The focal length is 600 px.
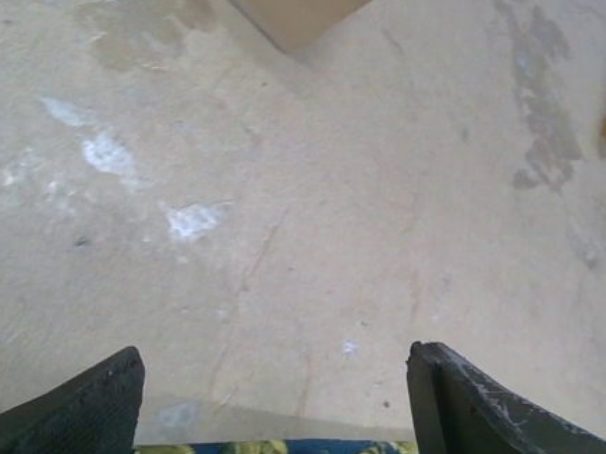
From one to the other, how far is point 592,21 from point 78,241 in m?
0.496

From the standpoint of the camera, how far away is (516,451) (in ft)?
0.274

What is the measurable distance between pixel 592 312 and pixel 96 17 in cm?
36.8

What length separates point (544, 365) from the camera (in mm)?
355

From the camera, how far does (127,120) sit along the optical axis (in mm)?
204

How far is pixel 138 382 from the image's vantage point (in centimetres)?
14.4

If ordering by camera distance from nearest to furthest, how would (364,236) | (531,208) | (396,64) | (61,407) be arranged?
(61,407), (364,236), (396,64), (531,208)

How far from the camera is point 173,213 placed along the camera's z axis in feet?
0.682

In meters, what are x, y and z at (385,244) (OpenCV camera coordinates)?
(0.038, 0.008, 0.279)

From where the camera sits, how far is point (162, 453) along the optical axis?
18.7 cm

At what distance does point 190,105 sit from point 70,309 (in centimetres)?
8.6

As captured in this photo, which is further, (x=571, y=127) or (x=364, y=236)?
(x=571, y=127)

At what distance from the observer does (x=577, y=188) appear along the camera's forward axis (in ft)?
1.424

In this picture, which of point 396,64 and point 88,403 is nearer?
point 88,403

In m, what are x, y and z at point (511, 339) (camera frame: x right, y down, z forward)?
(0.120, 0.064, 0.337)

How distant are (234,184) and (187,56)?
1.97 inches

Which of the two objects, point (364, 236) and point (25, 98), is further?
point (364, 236)

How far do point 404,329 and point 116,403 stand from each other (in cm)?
17.4

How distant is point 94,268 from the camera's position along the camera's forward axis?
0.185 meters

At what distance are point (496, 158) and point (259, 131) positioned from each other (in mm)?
182

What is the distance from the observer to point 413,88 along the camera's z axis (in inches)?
12.52

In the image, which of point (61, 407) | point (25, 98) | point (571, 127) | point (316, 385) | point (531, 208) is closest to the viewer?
point (61, 407)

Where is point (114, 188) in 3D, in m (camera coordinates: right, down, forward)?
(-0.061, -0.012, 0.195)
